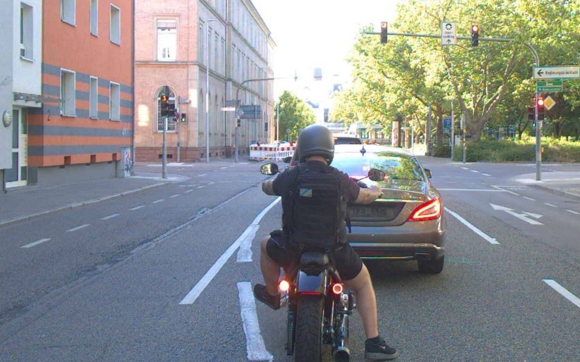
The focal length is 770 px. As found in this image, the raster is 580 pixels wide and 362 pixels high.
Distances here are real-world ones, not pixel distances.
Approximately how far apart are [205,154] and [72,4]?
26983 millimetres

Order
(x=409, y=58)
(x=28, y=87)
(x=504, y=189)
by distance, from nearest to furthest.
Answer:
(x=28, y=87) < (x=504, y=189) < (x=409, y=58)

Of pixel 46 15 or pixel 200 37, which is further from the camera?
pixel 200 37

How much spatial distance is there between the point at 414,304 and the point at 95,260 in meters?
4.85

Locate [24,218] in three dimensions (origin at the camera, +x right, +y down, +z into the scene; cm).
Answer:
(-511, 68, 1536)

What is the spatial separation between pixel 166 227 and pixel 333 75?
3837cm

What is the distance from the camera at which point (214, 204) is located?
1877 cm

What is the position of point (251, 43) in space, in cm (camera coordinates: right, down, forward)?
(-384, -1296, 7604)

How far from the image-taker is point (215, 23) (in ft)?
181

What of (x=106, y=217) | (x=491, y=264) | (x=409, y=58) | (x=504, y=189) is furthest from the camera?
(x=409, y=58)

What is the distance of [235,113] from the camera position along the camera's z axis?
63.9 metres

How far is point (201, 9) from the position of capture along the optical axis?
49.6m

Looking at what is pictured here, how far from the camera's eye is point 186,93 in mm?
48635

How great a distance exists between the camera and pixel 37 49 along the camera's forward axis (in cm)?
2199

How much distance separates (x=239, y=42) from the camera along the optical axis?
6594cm

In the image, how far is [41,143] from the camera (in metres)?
22.5

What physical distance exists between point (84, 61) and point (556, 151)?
35.3m

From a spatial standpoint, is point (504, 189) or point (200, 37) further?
point (200, 37)

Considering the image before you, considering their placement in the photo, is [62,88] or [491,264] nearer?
[491,264]

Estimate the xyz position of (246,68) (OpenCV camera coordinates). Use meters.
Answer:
(-4.00, -9.92, 70.95)

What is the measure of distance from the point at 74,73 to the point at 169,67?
24.0 metres

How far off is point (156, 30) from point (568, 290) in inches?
1712

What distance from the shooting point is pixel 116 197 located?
70.6 feet
